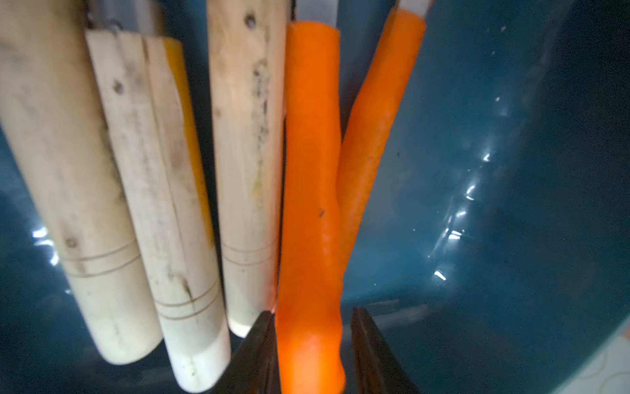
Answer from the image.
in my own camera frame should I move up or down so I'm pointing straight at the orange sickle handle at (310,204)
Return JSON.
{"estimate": "up"}
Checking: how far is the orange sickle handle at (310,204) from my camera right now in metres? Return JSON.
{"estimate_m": 0.075}
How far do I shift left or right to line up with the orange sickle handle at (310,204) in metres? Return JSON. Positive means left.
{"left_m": 0.002}
